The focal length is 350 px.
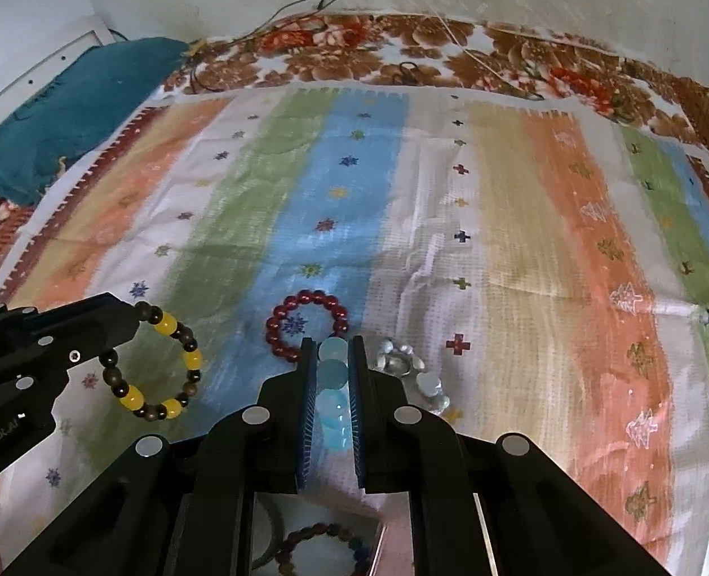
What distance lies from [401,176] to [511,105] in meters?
0.30

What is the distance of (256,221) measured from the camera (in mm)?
373

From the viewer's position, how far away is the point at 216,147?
46.6 cm

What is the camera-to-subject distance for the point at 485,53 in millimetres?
565

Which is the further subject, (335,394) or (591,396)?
(591,396)

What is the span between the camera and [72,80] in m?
0.53

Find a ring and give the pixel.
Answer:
[158, 370]

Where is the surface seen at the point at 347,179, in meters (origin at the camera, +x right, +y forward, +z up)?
(-0.008, 0.398, 0.128)

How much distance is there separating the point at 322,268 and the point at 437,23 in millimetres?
675

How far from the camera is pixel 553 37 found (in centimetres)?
55.0

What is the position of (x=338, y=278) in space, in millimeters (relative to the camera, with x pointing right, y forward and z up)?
(-15, 318, 9)

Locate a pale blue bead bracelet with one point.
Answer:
[332, 401]

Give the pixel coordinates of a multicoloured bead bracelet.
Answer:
[323, 561]

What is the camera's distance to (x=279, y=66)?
24.69 inches

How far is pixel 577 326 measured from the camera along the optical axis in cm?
26.3

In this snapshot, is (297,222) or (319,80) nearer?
(297,222)

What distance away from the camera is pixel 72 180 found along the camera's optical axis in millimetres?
486

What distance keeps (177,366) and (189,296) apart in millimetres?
78

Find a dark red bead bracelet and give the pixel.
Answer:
[308, 325]

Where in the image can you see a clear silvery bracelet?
(408, 370)

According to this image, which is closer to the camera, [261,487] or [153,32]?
[261,487]
